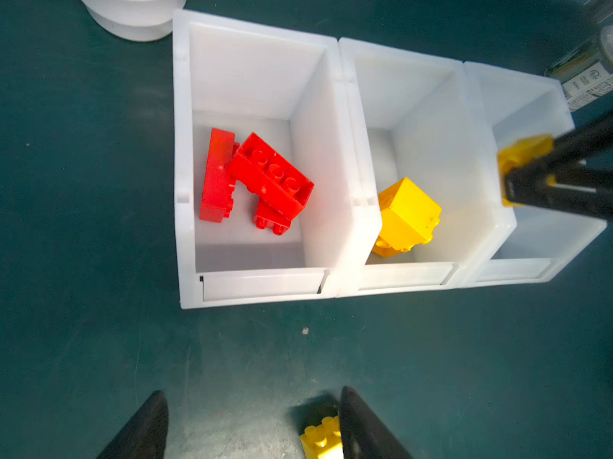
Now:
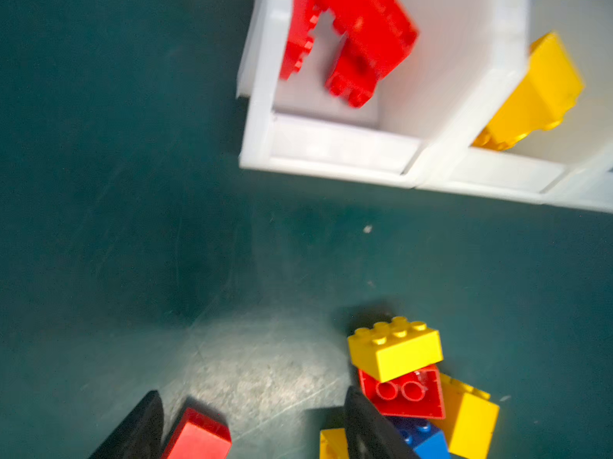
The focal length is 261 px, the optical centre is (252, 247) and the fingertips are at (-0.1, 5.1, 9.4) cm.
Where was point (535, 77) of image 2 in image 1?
[399, 212]
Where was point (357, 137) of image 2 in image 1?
[272, 277]
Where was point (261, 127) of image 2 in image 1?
[190, 285]
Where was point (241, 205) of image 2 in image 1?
[190, 329]
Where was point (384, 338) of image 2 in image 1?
[325, 438]
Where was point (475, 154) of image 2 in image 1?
[373, 269]
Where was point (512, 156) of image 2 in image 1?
[405, 264]
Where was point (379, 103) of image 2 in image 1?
[300, 227]
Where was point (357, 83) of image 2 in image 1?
[275, 220]
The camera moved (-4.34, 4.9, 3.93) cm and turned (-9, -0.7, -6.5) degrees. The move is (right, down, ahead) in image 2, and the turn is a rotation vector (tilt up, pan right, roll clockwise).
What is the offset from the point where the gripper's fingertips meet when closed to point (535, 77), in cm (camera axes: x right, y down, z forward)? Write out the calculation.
Same point in image 1: (399, 212)
Lens distortion: small
Without the rotation = (399, 212) rotated by (9, 0.7, 6.5) degrees = (413, 187)
Parallax in x = 413 - 535 = -122 px
Pixels from centre = 413 - 252 = 161 px
Depth = (focal length * move right - pixels from centre * move ahead) / parallax = (261 * (-4.34) - 161 * 3.93) / (-122) = (-1132.74 - 632.73) / (-122) = -1765.47 / (-122) = 14.5 cm
Right of the camera ~ 15.7 cm
Down from the camera ~ -8.9 cm
Offset = (right, down, depth) - fingertips = (15.7, -8.9, 14.5) - (-0.1, 5.1, 9.4) = (15.8, -14.0, 5.1) cm
Is that point where the fingertips would close? no
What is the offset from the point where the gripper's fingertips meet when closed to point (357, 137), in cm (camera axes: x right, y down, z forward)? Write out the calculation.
Same point in image 1: (272, 277)
Lens distortion: small, but non-square pixels can throw off triangulation
Depth ~ 14.6 cm
Right of the camera ~ 5.9 cm
Down from the camera ~ -5.8 cm
Offset = (right, down, depth) - fingertips = (5.9, -5.8, 14.6) - (-0.1, 5.1, 9.4) = (6.0, -10.9, 5.2) cm
Is that point where the fingertips would close? no
